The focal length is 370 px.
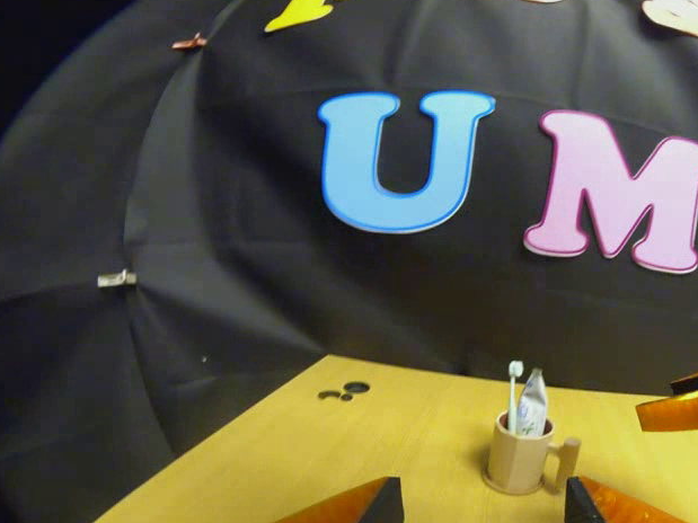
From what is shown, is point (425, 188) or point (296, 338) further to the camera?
point (296, 338)

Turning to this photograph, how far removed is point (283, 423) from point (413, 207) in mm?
483

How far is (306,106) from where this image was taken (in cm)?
70.9

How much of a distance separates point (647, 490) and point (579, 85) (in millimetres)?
793

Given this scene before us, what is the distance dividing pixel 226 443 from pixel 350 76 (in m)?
0.775

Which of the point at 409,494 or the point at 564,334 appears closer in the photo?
the point at 409,494

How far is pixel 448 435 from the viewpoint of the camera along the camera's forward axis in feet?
1.619

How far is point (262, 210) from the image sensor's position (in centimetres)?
77.7

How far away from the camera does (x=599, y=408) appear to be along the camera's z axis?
50.1 cm

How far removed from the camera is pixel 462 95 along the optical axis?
0.597 meters

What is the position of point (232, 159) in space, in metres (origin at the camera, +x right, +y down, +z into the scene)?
(-0.283, -0.264, 0.774)

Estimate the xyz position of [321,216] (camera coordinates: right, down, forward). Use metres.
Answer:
(-0.059, -0.103, 0.741)

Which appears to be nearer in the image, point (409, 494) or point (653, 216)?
point (409, 494)

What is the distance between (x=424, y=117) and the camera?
2.067 feet

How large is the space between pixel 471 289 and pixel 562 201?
257mm

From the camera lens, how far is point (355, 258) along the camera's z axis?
0.747 meters

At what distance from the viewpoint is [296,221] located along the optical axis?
2.512 ft
